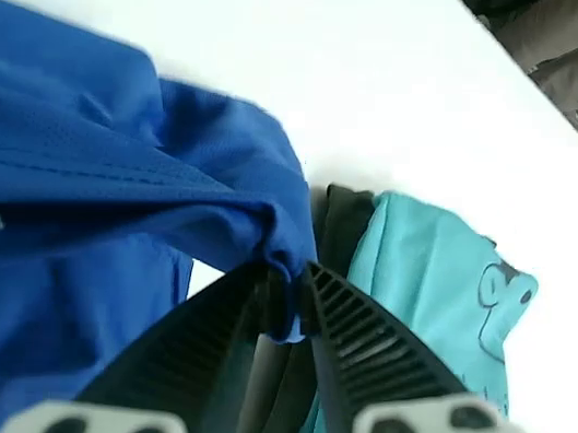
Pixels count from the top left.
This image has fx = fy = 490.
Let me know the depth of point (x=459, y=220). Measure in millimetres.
Somewhere near 284 millimetres.
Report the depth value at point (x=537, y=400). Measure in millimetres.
It's roughly 363 millimetres from the lens.
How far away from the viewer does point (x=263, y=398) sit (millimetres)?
About 269 millimetres.
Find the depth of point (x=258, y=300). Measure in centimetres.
Close to 12.3 centimetres.
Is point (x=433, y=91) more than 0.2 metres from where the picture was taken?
yes
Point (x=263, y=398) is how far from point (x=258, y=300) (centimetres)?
Just about 16.5 centimetres.
